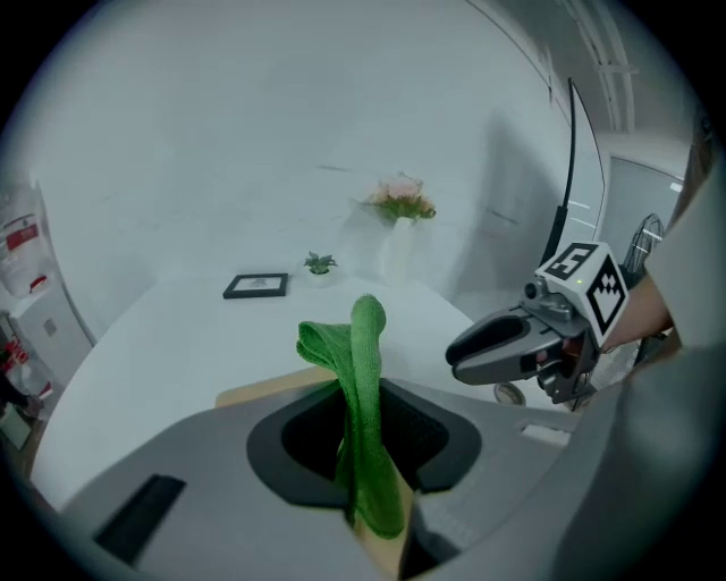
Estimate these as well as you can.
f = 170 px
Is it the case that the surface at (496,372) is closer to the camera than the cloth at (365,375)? No.
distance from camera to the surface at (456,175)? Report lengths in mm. Depth: 510 mm.
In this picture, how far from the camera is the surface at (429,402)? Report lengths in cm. That's 6.9 cm.
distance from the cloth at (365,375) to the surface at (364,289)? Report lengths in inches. About 15.8 in, straight-line.
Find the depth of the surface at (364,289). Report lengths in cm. Around 49.3 cm.
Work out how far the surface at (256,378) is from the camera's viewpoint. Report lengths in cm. About 21.4 cm from the camera.
